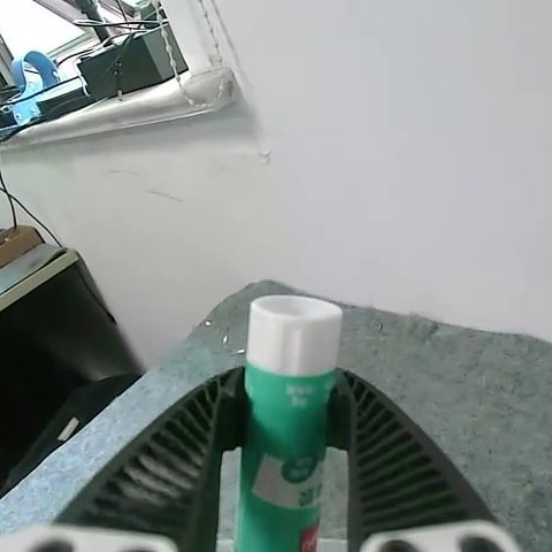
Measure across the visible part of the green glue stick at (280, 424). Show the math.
Actual size ≈ 1.8 cm
Edges: (249, 422), (326, 428)
Size in the image = √((326 - 249)² + (428 - 422)²) = 77 px
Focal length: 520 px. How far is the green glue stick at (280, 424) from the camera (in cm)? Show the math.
Distance = focal length × actual size / size in the image = 520 × 1.8 / 77 = 12.2 cm
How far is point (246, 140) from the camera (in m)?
0.58
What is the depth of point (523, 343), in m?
0.50
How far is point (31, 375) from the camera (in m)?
1.42
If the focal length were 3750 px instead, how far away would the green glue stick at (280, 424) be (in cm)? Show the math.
Distance = focal length × actual size / size in the image = 3750 × 1.8 / 77 = 87.7 cm
